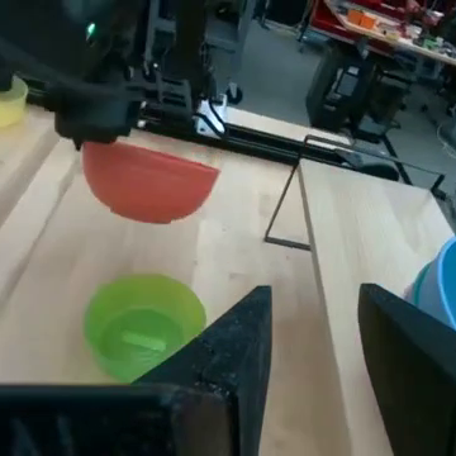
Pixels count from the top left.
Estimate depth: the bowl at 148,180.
38.9 cm
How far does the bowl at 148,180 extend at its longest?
11.9 cm
